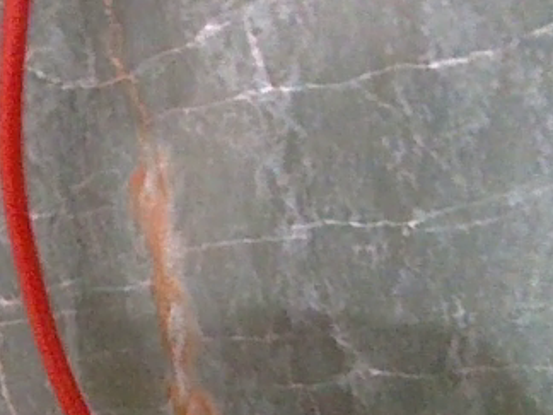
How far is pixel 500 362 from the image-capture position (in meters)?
0.09

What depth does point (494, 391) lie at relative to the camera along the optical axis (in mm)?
90

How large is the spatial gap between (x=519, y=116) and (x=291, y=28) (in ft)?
0.10

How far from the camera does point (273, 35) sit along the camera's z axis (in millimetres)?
88

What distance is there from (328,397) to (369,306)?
14mm

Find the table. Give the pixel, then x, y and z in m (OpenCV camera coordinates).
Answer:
(471, 116), at (0.023, -0.011, 0.087)

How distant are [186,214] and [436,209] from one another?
3.2cm

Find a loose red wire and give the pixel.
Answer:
(16, 202)

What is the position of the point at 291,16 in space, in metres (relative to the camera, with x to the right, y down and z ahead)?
(0.002, -0.024, 0.088)

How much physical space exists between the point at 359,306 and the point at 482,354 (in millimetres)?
17

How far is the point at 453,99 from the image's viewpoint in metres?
0.09

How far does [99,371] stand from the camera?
9.6 cm

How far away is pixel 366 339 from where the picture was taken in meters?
0.09

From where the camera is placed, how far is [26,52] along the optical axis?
0.295 feet

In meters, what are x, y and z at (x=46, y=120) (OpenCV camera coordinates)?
(-0.032, -0.012, 0.093)

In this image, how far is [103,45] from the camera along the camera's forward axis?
0.09 m
